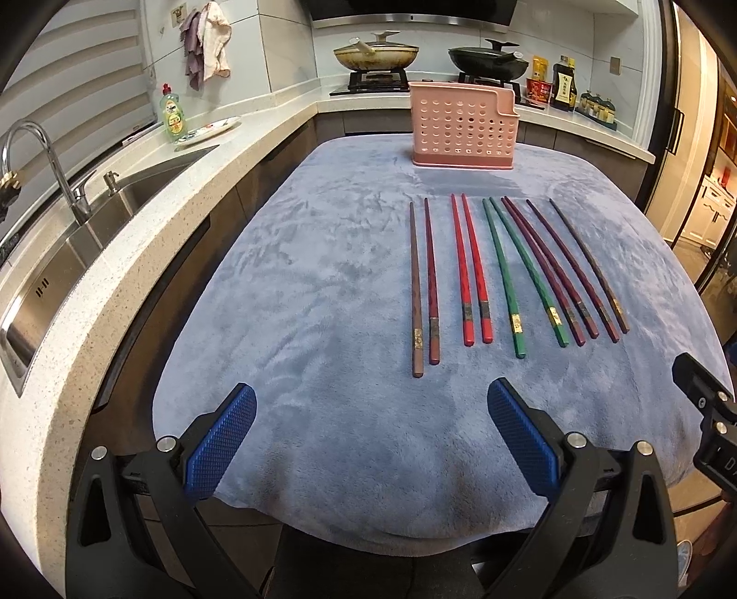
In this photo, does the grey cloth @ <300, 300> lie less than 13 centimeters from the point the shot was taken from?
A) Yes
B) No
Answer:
B) No
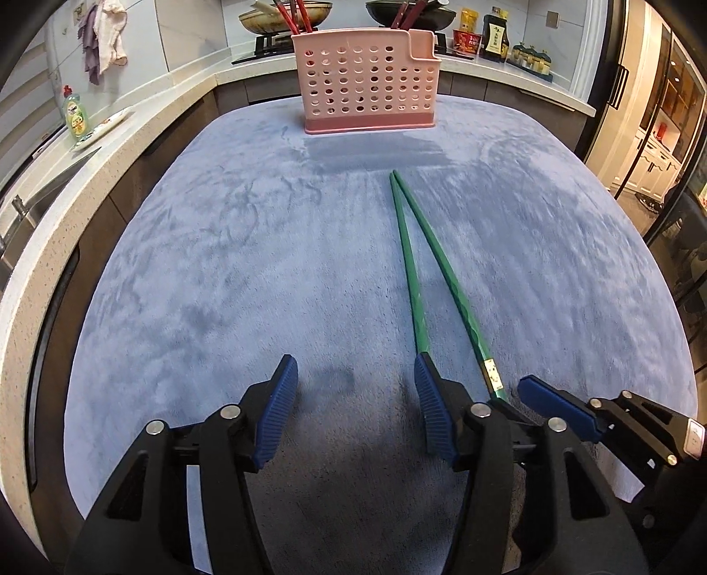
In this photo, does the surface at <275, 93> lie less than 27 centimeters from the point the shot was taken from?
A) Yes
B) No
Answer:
B) No
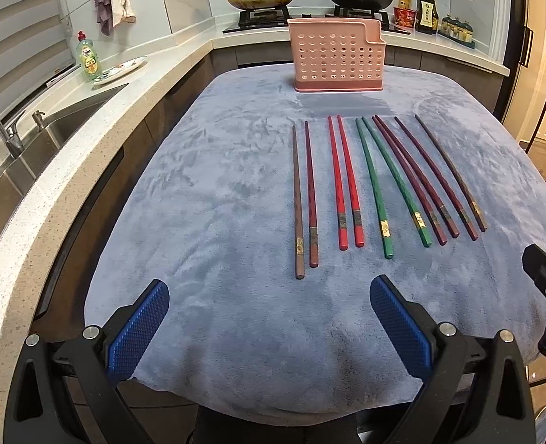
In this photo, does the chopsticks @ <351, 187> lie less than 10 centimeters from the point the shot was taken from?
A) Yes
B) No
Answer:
B) No
